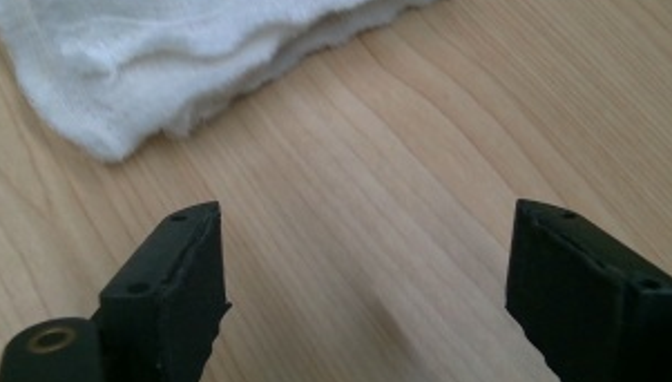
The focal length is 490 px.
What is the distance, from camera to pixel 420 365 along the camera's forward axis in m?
0.126

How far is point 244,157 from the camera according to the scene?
13.7 cm

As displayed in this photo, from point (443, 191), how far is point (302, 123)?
0.047 meters

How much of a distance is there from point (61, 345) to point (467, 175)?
0.121 metres

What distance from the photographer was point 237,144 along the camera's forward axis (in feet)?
0.454

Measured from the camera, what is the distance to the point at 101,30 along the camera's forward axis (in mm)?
126

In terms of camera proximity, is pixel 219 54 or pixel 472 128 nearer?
pixel 219 54

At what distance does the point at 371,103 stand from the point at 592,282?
3.74 inches

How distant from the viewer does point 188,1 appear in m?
0.131

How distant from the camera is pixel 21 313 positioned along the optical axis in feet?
0.361

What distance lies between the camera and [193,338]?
75mm

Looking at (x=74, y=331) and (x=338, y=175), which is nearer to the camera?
(x=74, y=331)

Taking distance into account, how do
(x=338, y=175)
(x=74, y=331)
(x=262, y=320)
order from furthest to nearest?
(x=338, y=175) → (x=262, y=320) → (x=74, y=331)

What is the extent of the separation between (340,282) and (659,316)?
0.077 meters

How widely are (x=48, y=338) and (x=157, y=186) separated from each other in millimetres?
71

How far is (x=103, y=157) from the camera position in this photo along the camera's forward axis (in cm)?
12.5

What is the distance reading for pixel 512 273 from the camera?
9.5cm

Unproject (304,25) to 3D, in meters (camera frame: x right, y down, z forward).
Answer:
(-0.009, -0.047, 0.137)

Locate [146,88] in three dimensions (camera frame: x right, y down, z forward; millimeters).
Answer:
(-50, -27, 125)

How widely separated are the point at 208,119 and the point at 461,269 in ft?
0.276

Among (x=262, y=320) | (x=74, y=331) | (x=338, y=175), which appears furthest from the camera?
(x=338, y=175)

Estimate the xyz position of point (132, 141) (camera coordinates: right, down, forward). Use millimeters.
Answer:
(-53, -13, 126)

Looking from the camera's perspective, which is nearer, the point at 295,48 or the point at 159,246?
the point at 159,246
